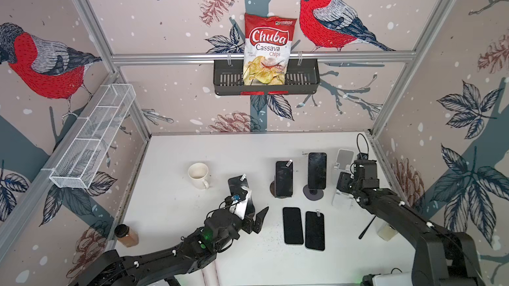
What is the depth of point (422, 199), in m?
0.938
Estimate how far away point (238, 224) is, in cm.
70.1
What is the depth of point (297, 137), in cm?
125.4
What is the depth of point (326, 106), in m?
1.177
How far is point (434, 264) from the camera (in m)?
0.432
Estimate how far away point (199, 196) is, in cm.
100.4
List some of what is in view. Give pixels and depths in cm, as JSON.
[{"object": "purple-edged black phone", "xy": [284, 174], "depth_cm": 95.7}, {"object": "white ceramic mug", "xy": [198, 172], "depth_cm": 100.2}, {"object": "wooden base phone stand", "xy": [271, 186], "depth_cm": 102.1}, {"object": "grey round base stand", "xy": [314, 194], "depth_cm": 100.4}, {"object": "tall black phone", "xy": [317, 174], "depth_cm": 94.3}]
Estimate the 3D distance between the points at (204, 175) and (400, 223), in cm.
66.0
